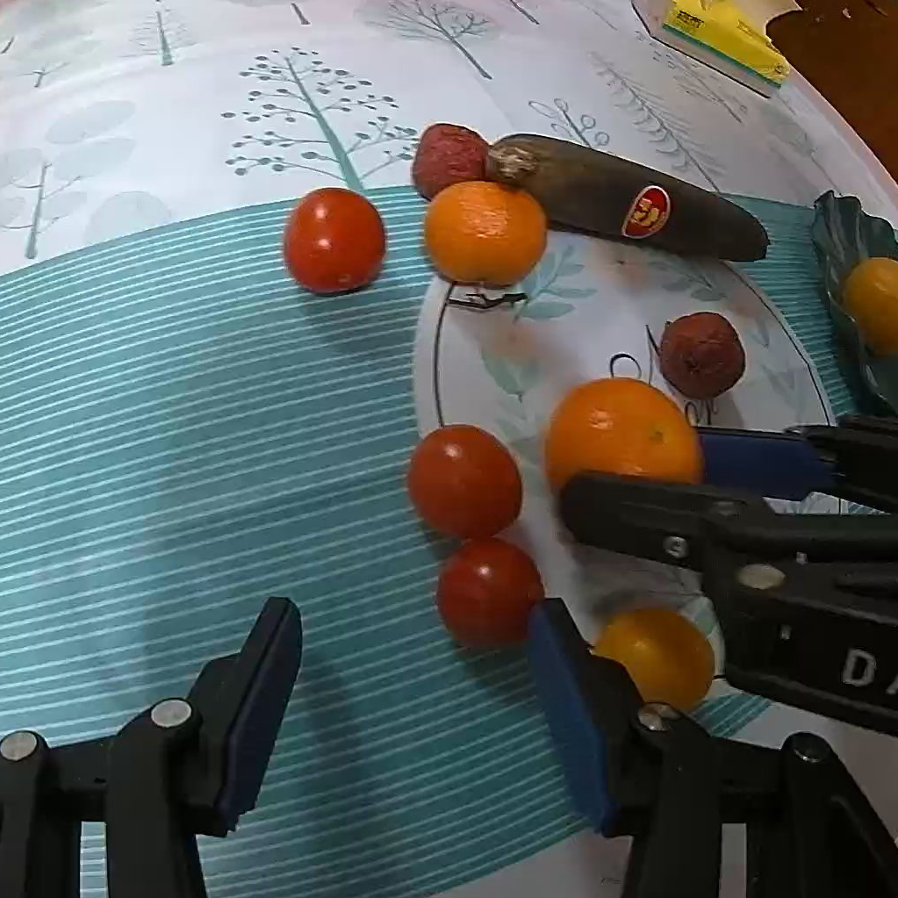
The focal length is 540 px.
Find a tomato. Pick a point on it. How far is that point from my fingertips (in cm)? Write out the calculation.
Where the fingertips would meet: pixel (405, 616), depth ~ 13.1 cm
Tomato: pixel (487, 590), depth ~ 12.2 cm
Ahead = object depth - fingertip depth = 12.2 - 13.1 = -0.9 cm
Right of the fingertips ~ 1.9 cm
Down from the fingertips ~ -0.8 cm
Total distance = sqrt(ahead**2 + right**2 + down**2) = sqrt((-0.9)**2 + 1.9**2 + (-0.8)**2) = 2.2 cm
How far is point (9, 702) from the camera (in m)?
0.111
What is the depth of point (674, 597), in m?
0.155
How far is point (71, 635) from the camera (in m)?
0.121
